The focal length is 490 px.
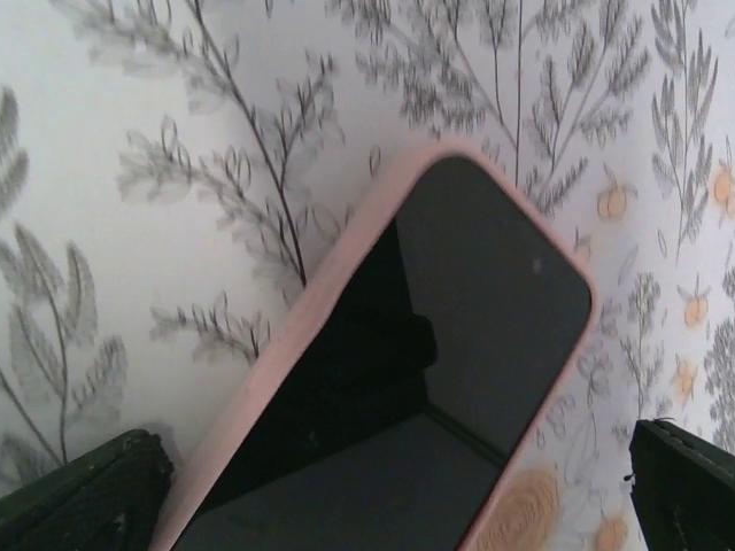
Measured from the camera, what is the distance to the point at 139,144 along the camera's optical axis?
8.9 cm

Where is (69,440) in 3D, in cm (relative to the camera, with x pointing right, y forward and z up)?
(-5.4, 9.2, -3.0)

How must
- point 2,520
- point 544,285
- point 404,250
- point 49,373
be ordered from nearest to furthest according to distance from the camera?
point 2,520 → point 49,373 → point 404,250 → point 544,285

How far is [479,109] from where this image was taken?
120 millimetres

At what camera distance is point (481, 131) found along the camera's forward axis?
0.122 m

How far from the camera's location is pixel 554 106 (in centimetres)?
13.1

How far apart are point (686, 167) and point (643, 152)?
0.082 feet

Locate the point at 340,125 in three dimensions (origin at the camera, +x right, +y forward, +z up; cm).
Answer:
(-0.6, 10.5, 3.2)

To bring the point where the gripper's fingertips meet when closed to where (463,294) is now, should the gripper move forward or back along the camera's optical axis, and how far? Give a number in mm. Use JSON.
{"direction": "forward", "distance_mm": 26}

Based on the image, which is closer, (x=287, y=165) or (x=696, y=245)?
(x=287, y=165)

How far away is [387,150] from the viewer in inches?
4.36

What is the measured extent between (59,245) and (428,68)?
0.083 m

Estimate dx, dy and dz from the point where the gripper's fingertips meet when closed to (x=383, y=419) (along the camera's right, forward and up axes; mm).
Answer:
(-3, 21, 1)

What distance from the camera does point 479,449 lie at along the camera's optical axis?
0.135 meters

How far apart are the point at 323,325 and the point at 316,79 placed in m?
0.050

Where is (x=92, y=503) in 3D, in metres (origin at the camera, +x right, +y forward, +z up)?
(-0.043, 0.079, -0.036)

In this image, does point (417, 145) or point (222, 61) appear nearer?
point (222, 61)

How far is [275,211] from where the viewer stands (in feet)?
0.334

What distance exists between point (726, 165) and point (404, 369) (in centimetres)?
15.0

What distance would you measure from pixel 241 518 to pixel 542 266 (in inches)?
3.82

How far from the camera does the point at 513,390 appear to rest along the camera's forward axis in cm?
13.8

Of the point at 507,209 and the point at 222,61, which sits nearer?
the point at 222,61

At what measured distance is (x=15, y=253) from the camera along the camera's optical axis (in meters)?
0.083

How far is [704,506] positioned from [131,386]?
0.330 feet

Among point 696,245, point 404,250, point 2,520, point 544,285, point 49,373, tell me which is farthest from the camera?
point 696,245

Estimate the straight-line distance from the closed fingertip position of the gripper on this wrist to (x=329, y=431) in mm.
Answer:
21

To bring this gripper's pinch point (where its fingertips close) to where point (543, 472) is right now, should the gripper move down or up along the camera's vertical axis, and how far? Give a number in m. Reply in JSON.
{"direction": "down", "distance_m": 0.029}
